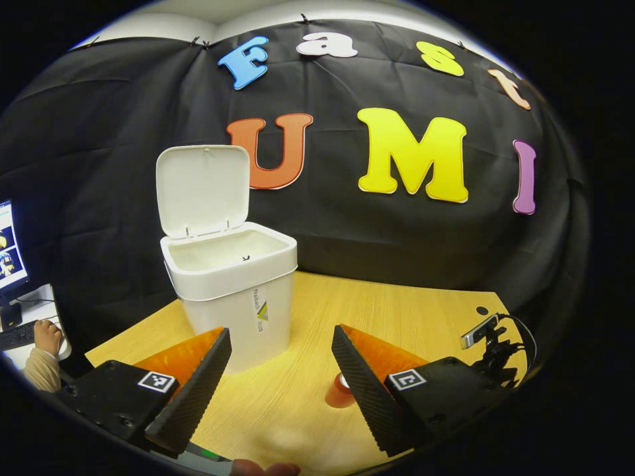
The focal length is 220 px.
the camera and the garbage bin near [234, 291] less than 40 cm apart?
Yes
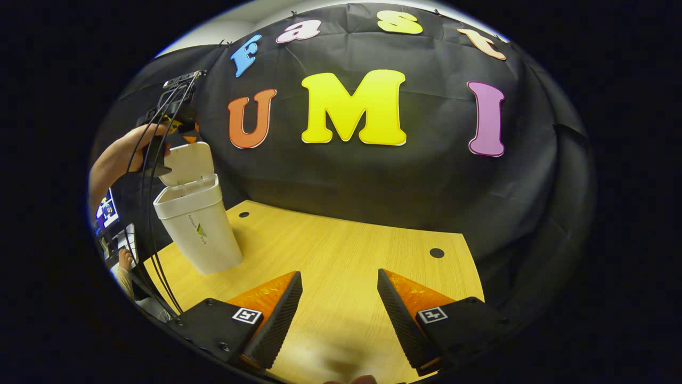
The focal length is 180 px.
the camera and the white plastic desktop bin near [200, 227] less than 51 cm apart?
Yes
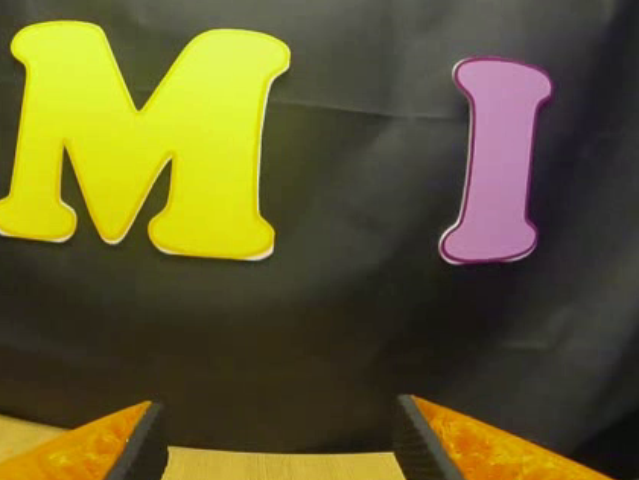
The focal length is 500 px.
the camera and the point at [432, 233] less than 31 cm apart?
No
